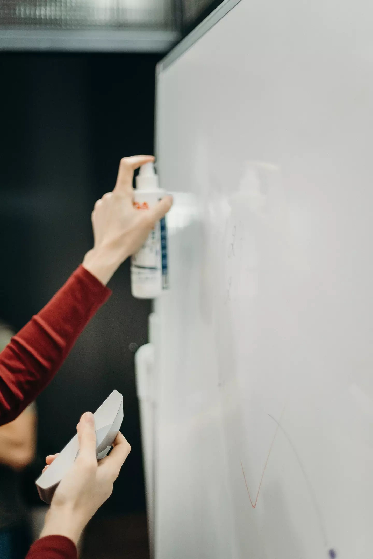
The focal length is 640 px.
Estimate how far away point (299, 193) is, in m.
0.562
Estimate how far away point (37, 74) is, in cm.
118.8
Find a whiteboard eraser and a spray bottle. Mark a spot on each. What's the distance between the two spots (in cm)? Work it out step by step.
Whiteboard eraser: pixel (71, 449), depth ≈ 69.2 cm
Spray bottle: pixel (154, 243), depth ≈ 91.1 cm
Gap in the image plane ≈ 24.8 cm
Depth gap = 91.1 - 69.2 = 21.9 cm
Straight-line distance = √(gap in the image plane² + depth gap²) = √(24.8² + 21.9²) = 33.1 cm
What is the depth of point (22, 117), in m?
1.204
